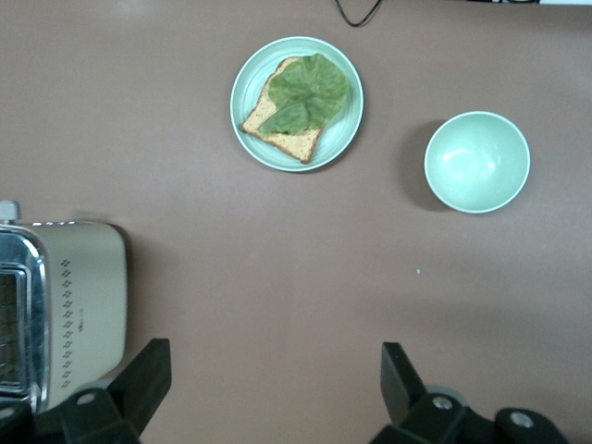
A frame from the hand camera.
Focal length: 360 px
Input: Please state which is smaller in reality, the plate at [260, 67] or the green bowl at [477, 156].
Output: green bowl
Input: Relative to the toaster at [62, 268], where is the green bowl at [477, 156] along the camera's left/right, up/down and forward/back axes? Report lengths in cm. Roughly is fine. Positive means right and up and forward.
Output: 56, 15, 6
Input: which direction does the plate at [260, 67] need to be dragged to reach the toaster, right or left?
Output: left
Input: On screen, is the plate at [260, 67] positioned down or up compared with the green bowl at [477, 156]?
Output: up
